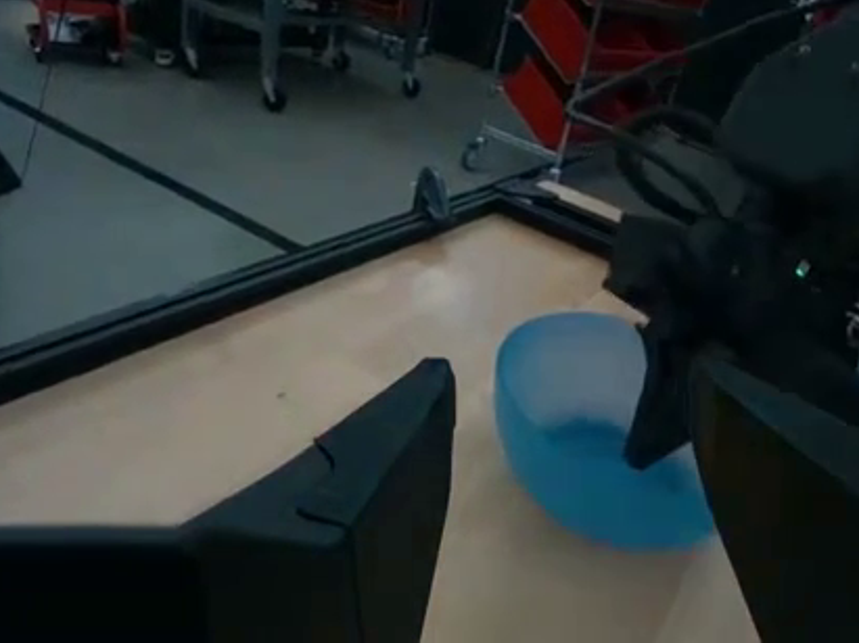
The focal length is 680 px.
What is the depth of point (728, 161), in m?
0.305
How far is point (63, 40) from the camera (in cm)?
331.1
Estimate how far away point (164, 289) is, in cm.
182.8
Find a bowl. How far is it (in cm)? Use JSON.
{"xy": [653, 495], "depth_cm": 33.2}
